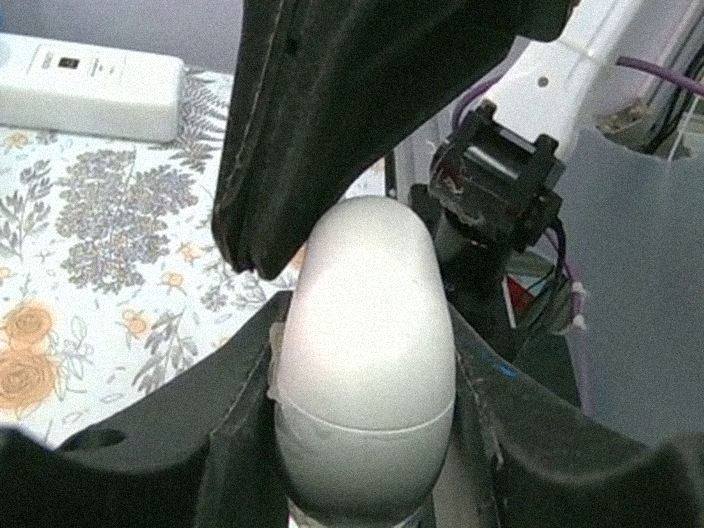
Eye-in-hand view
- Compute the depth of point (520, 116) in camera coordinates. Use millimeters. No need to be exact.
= 439
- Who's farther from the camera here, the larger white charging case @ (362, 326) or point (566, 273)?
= point (566, 273)
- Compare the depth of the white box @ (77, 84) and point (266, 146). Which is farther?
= white box @ (77, 84)
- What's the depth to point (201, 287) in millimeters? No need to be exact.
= 501
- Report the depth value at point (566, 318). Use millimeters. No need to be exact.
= 554
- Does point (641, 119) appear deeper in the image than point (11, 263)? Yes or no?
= yes
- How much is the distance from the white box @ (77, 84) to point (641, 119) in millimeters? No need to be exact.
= 581
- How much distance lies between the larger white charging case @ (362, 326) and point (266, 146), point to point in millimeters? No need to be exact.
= 41
